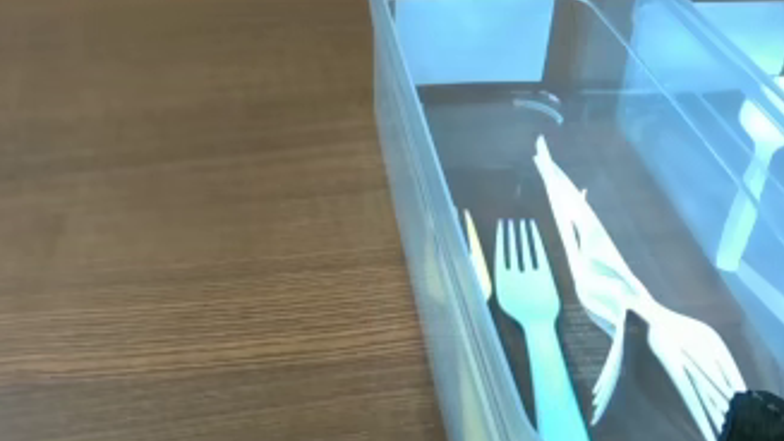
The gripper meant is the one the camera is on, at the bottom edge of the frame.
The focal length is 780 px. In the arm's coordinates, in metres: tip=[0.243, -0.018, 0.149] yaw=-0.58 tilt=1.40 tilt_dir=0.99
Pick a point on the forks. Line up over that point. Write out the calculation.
Forks: at (538, 348)
Going straight down, the gripper lands: below the picture
Gap right in the picture ≈ 0.075 m
Gap up in the picture ≈ 0.150 m
Picture right, in the arm's axes = (cos(yaw), sin(yaw)) = (cos(-0.58), sin(-0.58)) = (0.836, -0.548)
Picture up, in the arm's axes = (-sin(yaw), cos(yaw)) = (0.548, 0.836)
Move = gap right * picture right + gap up * picture up = 0.075 * (0.836, -0.548) + 0.150 * (0.548, 0.836) = (0.145, 0.084) m
New position = tip + move = (0.243, -0.018) + (0.145, 0.084) = (0.388, 0.066) m
Distance to move = sqrt(0.145^2 + 0.084^2) = 0.168 m
Already lined up (within 0.02 m)? 0.168 >= 0.02, so no
